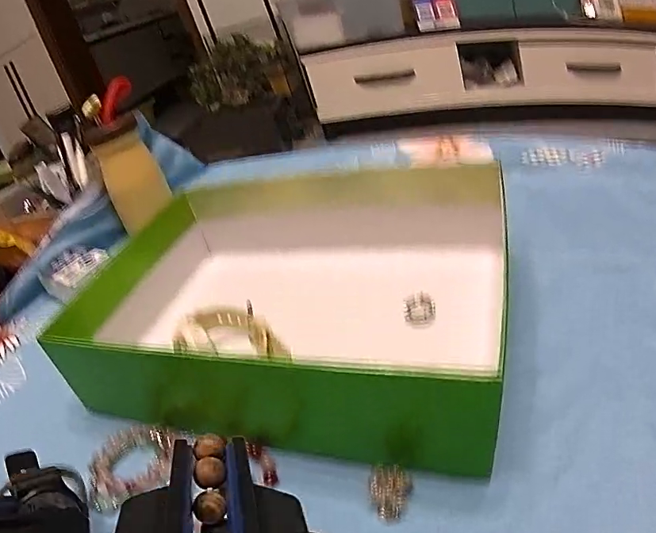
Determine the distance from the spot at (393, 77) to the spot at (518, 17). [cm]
Around 63.8 cm

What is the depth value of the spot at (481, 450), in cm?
Around 19.9 cm

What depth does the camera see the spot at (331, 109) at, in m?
Around 1.893 m

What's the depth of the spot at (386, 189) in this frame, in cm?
Around 36.6 cm

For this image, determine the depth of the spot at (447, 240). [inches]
Around 14.7 in

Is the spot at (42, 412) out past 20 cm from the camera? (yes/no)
Yes

